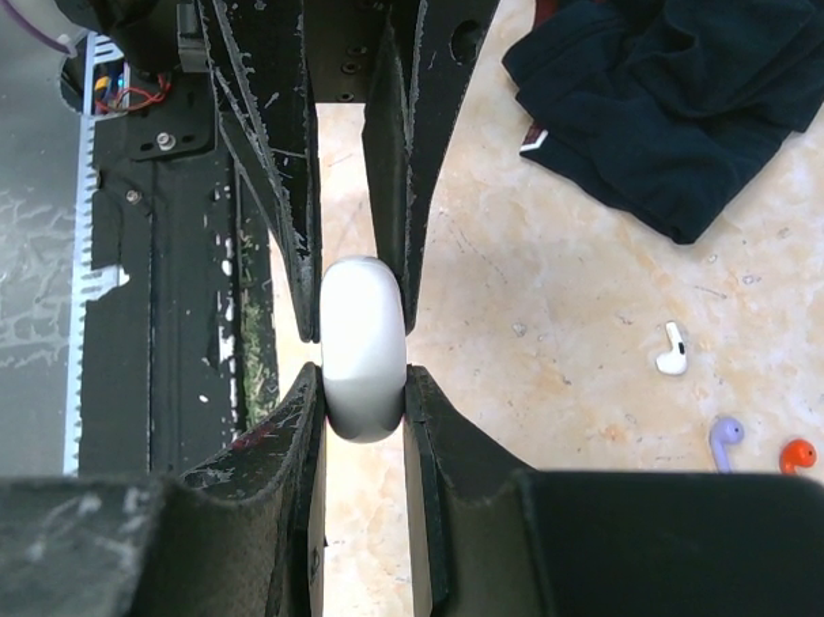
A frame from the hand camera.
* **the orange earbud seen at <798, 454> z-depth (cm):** 29.4
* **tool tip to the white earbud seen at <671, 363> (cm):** 24.6
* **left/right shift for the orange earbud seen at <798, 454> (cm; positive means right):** 23.3
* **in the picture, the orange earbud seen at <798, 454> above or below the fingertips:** below
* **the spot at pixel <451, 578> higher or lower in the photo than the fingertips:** lower
